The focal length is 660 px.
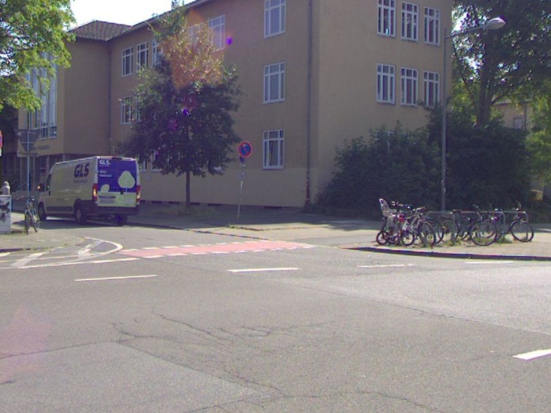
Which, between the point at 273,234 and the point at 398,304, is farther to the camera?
the point at 273,234

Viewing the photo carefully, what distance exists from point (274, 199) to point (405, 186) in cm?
866

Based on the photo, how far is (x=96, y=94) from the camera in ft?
166

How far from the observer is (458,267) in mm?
13244

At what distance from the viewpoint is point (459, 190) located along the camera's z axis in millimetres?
32648

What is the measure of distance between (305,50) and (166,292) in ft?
92.1

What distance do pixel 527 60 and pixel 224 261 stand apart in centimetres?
3055

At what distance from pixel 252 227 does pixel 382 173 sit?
10022 mm

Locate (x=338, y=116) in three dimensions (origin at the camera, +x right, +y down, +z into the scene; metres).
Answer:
(3.17, -4.59, 36.05)

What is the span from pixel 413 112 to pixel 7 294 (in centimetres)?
3467

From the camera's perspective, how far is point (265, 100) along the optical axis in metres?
37.5

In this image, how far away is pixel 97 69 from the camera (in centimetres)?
5067

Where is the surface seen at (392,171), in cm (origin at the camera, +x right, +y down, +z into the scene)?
(495, -148, 3072)

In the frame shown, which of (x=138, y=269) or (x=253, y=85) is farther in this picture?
(x=253, y=85)

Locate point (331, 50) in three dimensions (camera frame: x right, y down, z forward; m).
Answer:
(2.83, -7.84, 35.58)

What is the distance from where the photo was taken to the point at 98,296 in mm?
8085

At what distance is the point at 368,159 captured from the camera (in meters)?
31.8

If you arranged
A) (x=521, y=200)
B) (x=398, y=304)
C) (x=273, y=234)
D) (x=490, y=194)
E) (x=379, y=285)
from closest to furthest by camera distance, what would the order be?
(x=398, y=304)
(x=379, y=285)
(x=273, y=234)
(x=490, y=194)
(x=521, y=200)

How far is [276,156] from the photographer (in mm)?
37071

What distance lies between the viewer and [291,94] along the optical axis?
118ft

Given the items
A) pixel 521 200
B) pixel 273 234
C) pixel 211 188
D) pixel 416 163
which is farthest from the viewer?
pixel 211 188

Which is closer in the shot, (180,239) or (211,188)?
(180,239)

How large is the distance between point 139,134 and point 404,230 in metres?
15.7
